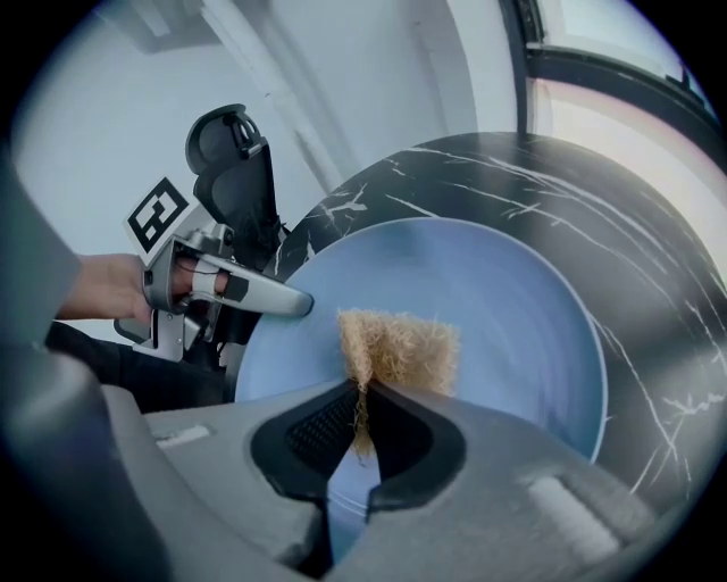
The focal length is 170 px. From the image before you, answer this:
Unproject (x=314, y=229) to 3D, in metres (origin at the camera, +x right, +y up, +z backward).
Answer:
(-0.086, 0.104, -0.271)

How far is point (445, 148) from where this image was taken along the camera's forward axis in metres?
0.258

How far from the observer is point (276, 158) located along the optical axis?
620 mm

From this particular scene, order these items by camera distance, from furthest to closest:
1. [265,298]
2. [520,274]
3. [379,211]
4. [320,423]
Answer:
[379,211] > [265,298] > [520,274] > [320,423]

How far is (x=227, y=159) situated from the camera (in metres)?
0.341

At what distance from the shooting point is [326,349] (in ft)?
0.471

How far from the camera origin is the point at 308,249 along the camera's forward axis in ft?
0.801

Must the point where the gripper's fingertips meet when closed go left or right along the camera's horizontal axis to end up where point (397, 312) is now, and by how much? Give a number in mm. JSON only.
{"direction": "right", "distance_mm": 32}

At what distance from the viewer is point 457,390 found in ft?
0.297

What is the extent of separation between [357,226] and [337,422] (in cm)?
21.4

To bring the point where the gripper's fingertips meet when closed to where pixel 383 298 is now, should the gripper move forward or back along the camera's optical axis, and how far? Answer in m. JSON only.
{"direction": "forward", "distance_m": 0.036}

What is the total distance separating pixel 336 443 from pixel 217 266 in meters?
0.150

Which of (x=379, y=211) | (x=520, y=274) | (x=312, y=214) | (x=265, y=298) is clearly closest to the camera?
(x=520, y=274)

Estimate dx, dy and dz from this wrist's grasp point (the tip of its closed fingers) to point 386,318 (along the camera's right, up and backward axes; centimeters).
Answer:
(2.1, 3.5, -0.1)

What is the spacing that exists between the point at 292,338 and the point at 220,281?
0.081m

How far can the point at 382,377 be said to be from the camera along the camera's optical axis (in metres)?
0.106

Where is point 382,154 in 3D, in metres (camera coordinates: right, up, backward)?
(0.077, 0.627, -0.659)

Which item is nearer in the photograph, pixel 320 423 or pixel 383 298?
pixel 320 423

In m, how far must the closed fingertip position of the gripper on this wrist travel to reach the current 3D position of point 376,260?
0.092

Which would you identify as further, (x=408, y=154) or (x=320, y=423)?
(x=408, y=154)

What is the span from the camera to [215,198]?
35.3cm

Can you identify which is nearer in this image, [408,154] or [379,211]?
[379,211]

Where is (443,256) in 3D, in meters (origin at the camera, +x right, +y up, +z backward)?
(0.061, 0.027, -0.126)

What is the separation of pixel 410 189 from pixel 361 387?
0.826 ft

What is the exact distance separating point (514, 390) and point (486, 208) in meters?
0.175

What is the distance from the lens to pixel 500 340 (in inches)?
3.60

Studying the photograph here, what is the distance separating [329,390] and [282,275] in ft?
0.656
